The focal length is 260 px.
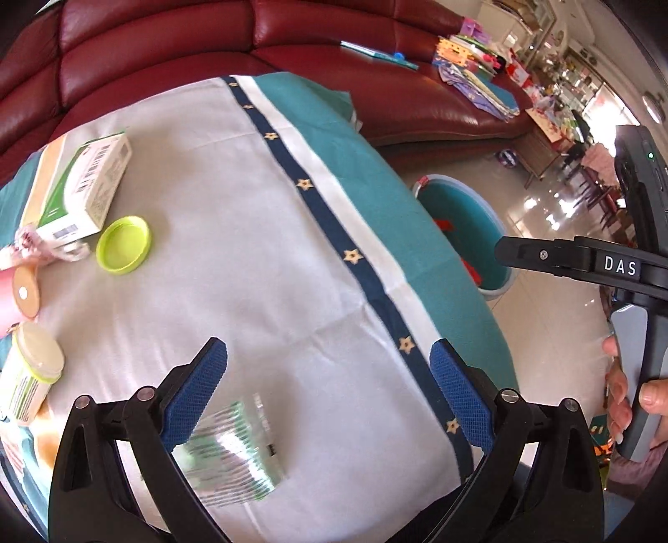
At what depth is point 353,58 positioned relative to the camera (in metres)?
0.665

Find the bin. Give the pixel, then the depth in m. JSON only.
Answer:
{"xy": [464, 205], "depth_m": 0.445}

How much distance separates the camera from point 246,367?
0.545 feet

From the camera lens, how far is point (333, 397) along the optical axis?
17.1 cm

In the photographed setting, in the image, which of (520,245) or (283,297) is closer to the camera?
(520,245)

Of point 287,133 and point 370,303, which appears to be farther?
point 287,133

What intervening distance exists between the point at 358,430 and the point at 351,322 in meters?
0.085

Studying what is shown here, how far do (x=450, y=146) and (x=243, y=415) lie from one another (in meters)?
1.083

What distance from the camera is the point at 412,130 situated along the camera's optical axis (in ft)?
2.043

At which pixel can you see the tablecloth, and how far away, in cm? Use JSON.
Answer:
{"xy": [259, 234], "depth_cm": 21.5}

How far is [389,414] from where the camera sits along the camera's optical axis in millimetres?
173

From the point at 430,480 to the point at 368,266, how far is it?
203mm

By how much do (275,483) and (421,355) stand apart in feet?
0.506

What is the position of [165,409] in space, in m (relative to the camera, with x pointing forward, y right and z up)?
(0.058, -0.049, -0.042)

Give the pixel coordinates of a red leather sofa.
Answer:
[167,46]

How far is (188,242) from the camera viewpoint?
0.196 m

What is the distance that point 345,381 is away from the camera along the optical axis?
6.99 inches

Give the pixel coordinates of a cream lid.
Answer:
(41,349)

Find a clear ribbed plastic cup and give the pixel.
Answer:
(234, 455)

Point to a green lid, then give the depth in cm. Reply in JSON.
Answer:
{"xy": [123, 244], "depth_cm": 17.8}

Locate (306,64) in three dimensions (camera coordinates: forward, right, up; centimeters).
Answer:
(58.0, -5.9, 61.8)

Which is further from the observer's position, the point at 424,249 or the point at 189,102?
the point at 189,102

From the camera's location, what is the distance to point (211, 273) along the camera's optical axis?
190 millimetres
